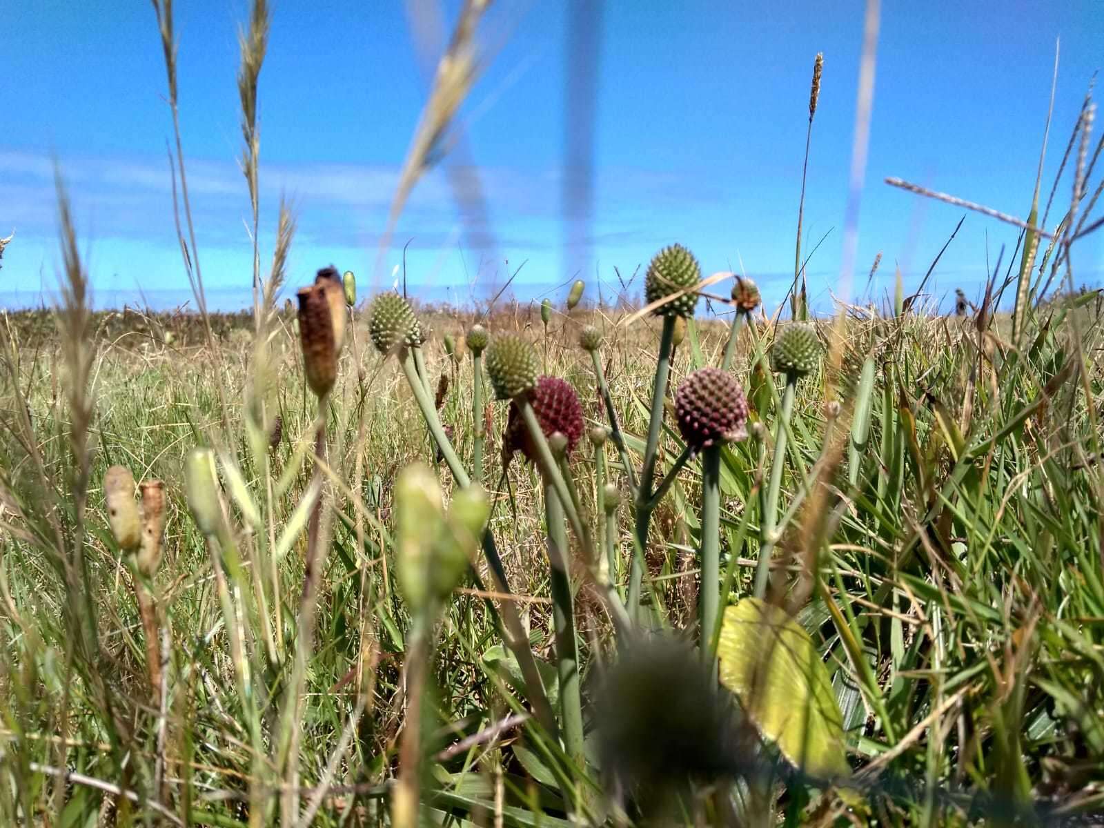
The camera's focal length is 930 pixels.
Calculate the distance from the flower bud at (203, 490) to the broad green leaf at (783, 687). (Unit: centimeters)
~15.7 cm.
What distance separates the green stem at (490, 552) from the seed head cluster at (549, 417)? (Unit: centimeters)
~4.4 cm.
Which one is deeper in the image, the green spiky flower head at (673, 281) or the brown dried seed pod at (317, 339)?
The green spiky flower head.
How long is the flower bud at (203, 490) please? (Unit: centimeters)
~2.1 cm.
How wide is the seed head cluster at (549, 417), for grasping purposes? (Unit: centimeters)
~2.2 cm.
What's the spatial distance between the brown dried seed pod at (317, 339) and the green spiky flower head at (673, 281)? (Unit: centimeters)
~11.0 cm.
What's the grasp width for the green spiky flower head at (673, 281)? (Unit: centimeters)
~1.6 cm.
